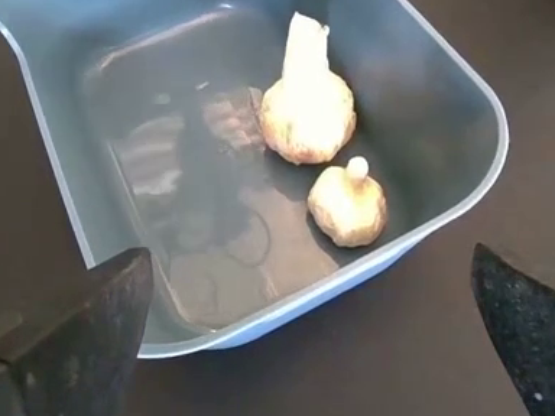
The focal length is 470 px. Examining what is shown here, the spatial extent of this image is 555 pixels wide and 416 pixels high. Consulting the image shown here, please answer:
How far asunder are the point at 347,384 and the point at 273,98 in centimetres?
12.4

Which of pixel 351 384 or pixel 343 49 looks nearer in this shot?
pixel 351 384

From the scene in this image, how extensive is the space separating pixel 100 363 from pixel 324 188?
136mm

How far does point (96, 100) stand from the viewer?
0.249 metres

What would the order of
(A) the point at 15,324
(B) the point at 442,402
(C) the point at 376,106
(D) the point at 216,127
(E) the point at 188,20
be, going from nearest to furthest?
(A) the point at 15,324
(B) the point at 442,402
(C) the point at 376,106
(D) the point at 216,127
(E) the point at 188,20

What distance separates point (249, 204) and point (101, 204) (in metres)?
0.066

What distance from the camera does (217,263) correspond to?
209mm

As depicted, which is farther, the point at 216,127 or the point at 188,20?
the point at 188,20

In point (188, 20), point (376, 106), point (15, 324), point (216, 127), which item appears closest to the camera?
point (15, 324)

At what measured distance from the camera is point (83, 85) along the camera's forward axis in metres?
0.249

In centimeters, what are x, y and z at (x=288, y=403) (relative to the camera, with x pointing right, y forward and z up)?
(0.4, 18.7, -7.7)

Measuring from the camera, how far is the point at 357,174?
19.3 centimetres

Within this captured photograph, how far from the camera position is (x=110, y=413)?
0.085m

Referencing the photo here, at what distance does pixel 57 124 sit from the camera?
0.191m

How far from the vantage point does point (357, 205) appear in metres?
0.195

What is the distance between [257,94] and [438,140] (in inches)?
4.27

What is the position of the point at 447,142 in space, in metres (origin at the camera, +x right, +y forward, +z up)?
(0.061, 0.170, 0.024)

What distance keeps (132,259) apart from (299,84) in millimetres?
130

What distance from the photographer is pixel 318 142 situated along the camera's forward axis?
8.03 inches

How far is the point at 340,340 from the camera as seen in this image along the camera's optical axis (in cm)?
19.7

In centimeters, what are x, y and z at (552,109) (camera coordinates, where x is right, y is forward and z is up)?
(14.1, 24.2, 5.1)

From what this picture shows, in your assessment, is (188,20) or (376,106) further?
(188,20)

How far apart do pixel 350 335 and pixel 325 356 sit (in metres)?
0.013
